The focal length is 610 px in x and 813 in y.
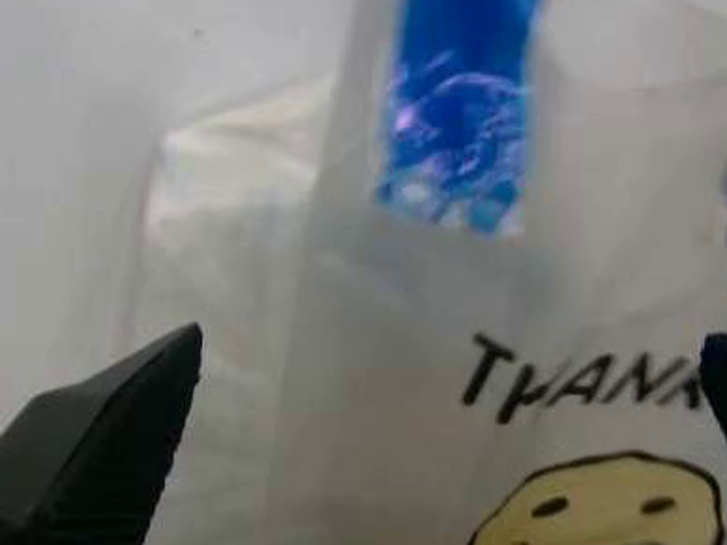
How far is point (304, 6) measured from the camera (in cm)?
28.4

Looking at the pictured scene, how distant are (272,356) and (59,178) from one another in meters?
0.10

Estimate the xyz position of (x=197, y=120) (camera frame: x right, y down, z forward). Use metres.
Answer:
(-0.069, -0.047, 0.264)

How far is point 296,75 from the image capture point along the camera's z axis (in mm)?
286

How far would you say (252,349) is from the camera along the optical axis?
0.26 metres

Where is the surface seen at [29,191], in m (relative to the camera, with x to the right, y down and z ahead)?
(-0.124, -0.022, 0.234)

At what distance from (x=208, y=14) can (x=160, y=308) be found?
0.305 ft

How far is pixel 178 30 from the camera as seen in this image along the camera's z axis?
255mm

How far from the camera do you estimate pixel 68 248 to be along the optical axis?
0.799 ft

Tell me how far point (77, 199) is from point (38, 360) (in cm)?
5.0

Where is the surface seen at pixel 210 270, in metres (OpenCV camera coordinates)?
(-0.062, 0.000, 0.254)

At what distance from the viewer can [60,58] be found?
23.4 cm

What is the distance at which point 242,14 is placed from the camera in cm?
26.9

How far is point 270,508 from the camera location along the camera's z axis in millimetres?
273

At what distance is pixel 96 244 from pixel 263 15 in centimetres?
10.1

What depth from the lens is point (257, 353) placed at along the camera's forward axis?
0.27 m

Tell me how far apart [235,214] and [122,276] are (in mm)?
48

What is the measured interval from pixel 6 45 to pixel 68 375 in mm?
94
